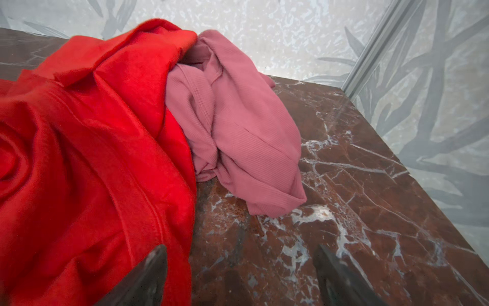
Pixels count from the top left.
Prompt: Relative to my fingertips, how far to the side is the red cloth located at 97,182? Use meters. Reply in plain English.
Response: Measured left/right from the fingertips, the red cloth located at 97,182 sits 0.09 meters to the left.

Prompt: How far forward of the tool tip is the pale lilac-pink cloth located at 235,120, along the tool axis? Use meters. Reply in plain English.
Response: Moving straight along its axis, the tool tip reaches the level of the pale lilac-pink cloth located at 235,120 after 0.11 meters.

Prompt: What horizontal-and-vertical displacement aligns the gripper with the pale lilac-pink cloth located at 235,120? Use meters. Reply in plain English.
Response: The alignment correction needed for the pale lilac-pink cloth located at 235,120 in the gripper's own frame is 0.00 meters to the left and 0.04 meters up.

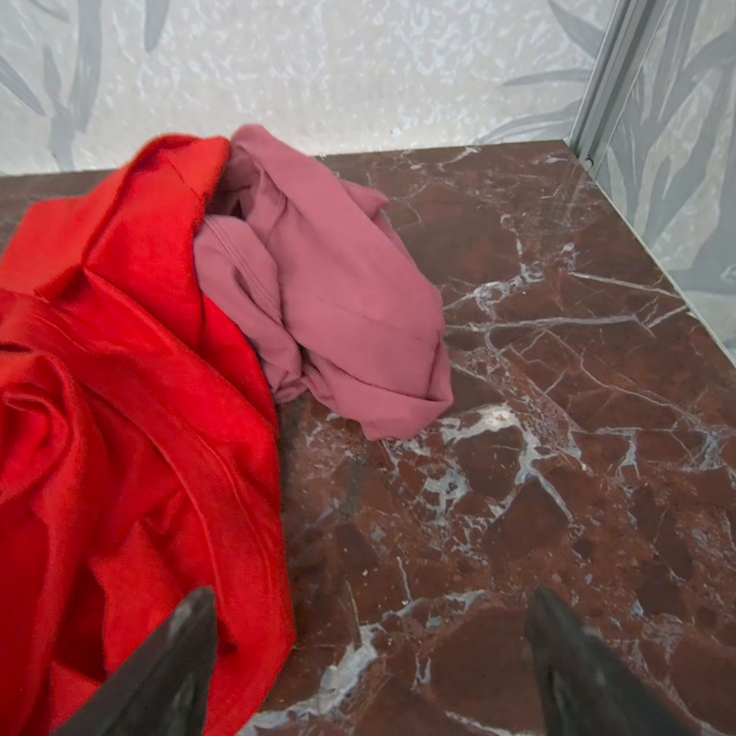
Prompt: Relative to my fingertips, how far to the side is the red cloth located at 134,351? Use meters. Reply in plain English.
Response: Measured left/right from the fingertips, the red cloth located at 134,351 sits 0.13 meters to the left.

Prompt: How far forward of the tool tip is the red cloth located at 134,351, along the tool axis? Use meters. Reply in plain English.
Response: Moving straight along its axis, the tool tip reaches the level of the red cloth located at 134,351 after 0.15 meters.

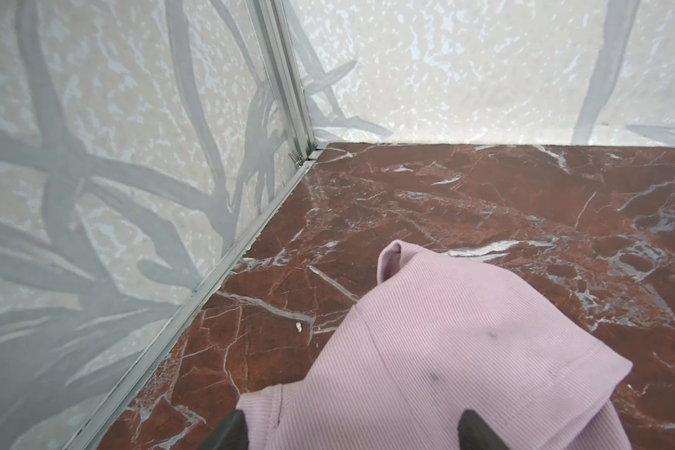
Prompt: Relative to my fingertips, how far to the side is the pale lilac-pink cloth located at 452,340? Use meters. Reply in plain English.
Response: Measured left/right from the fingertips, the pale lilac-pink cloth sits 0.05 meters to the right.

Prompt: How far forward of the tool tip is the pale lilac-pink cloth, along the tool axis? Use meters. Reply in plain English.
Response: Moving straight along its axis, the tool tip reaches the level of the pale lilac-pink cloth after 0.06 meters.

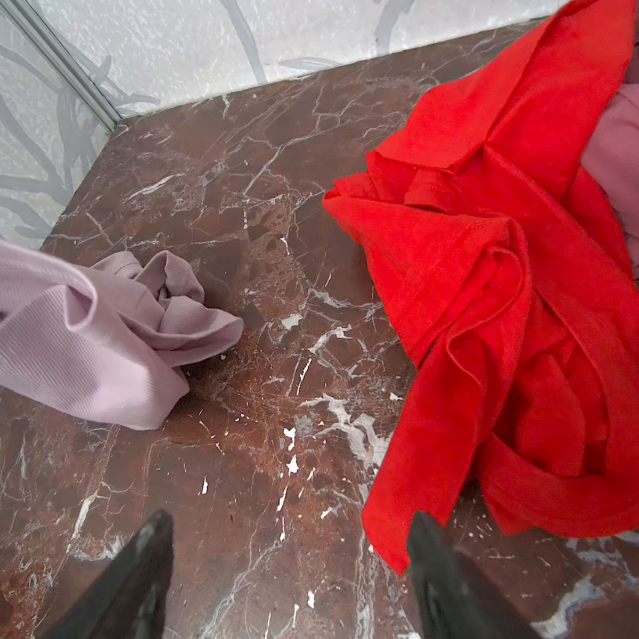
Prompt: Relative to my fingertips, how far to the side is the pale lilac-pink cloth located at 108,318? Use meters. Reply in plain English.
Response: Measured left/right from the fingertips, the pale lilac-pink cloth located at 108,318 sits 0.10 meters to the left.

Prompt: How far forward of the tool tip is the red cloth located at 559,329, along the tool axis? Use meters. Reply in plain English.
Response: Moving straight along its axis, the tool tip reaches the level of the red cloth located at 559,329 after 0.12 meters.

